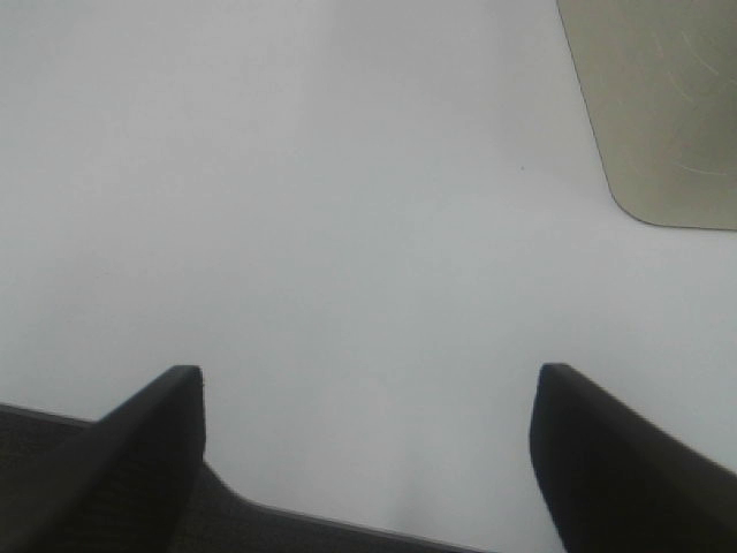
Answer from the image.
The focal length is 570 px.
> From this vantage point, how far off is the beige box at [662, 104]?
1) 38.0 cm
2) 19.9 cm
1) 38.0 cm
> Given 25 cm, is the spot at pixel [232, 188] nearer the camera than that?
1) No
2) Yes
1) No
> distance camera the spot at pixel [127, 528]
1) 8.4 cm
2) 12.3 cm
1) 8.4 cm
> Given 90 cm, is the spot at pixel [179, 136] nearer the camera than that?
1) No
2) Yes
2) Yes
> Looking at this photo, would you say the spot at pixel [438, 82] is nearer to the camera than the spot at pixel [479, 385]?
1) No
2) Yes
1) No
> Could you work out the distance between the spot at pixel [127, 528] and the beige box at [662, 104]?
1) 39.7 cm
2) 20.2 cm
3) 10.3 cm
1) 39.7 cm
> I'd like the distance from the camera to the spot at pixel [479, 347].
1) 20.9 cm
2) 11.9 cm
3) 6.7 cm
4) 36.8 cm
4) 36.8 cm
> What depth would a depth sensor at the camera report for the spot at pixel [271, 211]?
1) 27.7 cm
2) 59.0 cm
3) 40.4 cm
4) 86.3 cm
3) 40.4 cm
